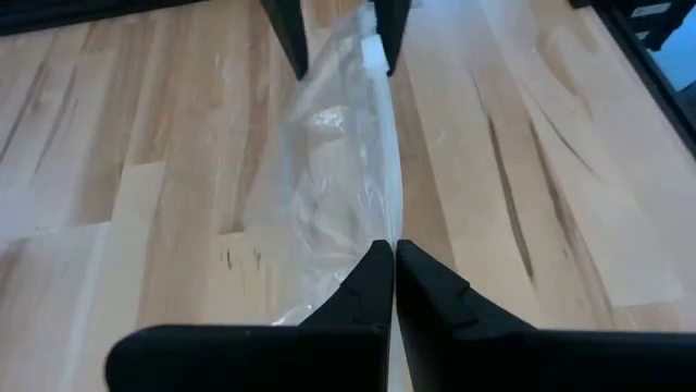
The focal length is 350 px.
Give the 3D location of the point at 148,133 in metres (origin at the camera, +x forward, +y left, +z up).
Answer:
(0.325, 0.188, 0.061)

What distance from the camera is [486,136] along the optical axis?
0.281m

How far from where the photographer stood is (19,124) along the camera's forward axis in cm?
34.9

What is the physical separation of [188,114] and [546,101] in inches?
12.51

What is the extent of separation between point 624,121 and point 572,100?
41mm

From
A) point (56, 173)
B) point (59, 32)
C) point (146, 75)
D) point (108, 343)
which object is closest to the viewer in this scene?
point (108, 343)

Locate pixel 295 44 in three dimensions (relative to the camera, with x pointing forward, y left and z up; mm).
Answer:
(173, 28, 77)

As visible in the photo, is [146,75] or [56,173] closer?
[56,173]

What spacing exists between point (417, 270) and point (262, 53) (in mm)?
337

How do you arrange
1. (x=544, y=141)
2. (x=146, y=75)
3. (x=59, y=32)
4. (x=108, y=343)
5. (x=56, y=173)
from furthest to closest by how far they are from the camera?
1. (x=59, y=32)
2. (x=146, y=75)
3. (x=56, y=173)
4. (x=544, y=141)
5. (x=108, y=343)

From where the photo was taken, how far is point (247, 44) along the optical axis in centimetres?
36.7

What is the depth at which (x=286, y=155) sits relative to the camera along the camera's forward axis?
295 millimetres

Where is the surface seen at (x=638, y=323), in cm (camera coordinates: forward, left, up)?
(21.0, -17.3, -7.5)

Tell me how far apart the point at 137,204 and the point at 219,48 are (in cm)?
18.5

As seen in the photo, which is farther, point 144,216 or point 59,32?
point 59,32

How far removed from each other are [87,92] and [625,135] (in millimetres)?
497

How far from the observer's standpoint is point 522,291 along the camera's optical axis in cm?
22.6

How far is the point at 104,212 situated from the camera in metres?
0.289

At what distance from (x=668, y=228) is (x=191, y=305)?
329mm

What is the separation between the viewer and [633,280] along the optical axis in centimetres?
22.1

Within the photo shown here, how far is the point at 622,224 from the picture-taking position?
23.8 centimetres

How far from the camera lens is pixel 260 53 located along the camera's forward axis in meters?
0.357

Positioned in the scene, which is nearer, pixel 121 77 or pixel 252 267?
pixel 252 267
